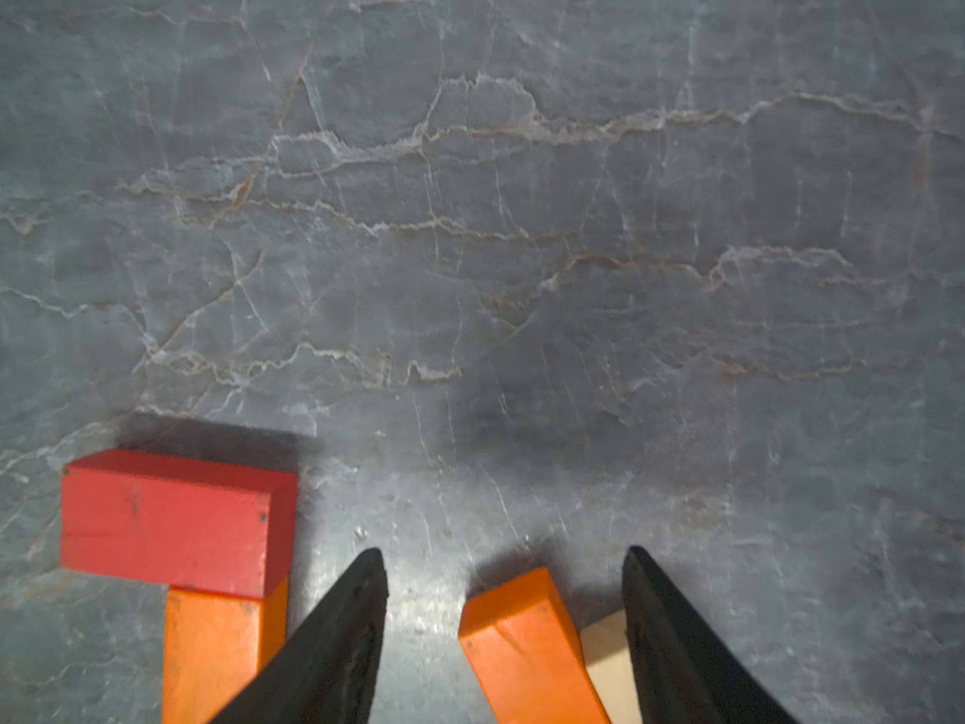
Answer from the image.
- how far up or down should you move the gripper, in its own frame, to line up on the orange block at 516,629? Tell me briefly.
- Shift 2.9 centimeters down.
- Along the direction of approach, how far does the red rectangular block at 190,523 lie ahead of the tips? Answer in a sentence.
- Along the tool axis, the red rectangular block at 190,523 sits beyond the tool tip by 1.9 centimeters.
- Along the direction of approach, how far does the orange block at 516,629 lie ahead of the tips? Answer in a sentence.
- Along the tool axis, the orange block at 516,629 sits beyond the tool tip by 0.7 centimeters.
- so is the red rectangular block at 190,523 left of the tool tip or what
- yes
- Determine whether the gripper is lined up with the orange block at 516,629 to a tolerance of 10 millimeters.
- no
